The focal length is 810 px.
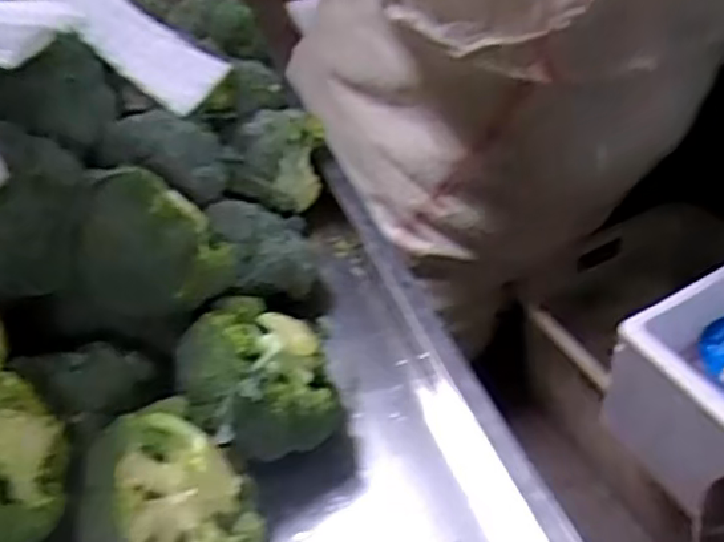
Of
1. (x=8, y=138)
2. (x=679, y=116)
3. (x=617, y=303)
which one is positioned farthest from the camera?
(x=617, y=303)

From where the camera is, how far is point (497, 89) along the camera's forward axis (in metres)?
1.073

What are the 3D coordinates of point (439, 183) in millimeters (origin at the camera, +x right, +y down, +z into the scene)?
(113, -128, 1192)

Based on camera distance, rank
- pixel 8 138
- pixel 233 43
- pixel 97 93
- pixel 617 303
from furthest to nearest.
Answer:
1. pixel 617 303
2. pixel 233 43
3. pixel 97 93
4. pixel 8 138

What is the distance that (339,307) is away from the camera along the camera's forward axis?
724 mm

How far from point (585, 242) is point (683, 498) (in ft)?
1.633

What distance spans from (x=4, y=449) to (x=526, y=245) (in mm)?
959

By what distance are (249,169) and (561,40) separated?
42.3 cm

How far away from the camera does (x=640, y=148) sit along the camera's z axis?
107.2 cm

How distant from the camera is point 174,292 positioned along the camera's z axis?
58.1cm

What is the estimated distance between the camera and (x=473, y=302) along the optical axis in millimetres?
1359

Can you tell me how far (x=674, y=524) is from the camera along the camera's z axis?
1318 millimetres

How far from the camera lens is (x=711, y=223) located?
162.3cm

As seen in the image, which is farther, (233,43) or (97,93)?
(233,43)

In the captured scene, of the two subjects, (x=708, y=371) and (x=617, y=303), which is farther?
(x=617, y=303)

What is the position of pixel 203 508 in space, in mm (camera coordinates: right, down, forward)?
(-97, 146, 500)

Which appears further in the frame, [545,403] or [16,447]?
[545,403]

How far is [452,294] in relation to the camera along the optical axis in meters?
1.322

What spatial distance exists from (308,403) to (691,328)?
2.350 feet

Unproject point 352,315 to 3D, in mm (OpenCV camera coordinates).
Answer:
(-8, 40, 722)

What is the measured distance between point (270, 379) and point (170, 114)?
0.263 metres

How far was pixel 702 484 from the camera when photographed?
102.4 centimetres

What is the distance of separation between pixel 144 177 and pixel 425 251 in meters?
0.746
